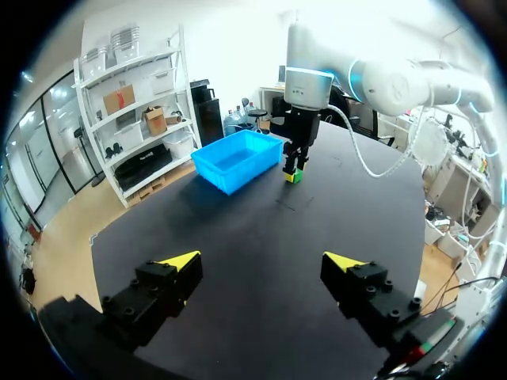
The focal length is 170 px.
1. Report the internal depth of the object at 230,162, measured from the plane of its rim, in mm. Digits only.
66
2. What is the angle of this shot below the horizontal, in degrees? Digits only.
40
